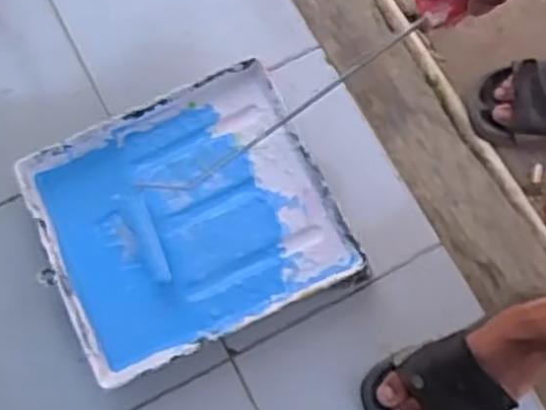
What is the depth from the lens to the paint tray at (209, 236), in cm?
92.7
